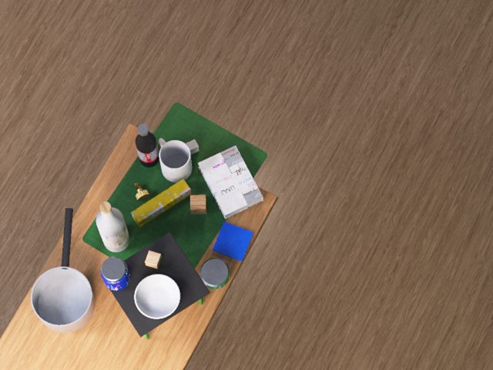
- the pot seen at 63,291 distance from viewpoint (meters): 3.51
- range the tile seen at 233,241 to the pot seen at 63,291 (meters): 0.51
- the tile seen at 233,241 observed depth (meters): 3.56
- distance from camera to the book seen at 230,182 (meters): 3.59
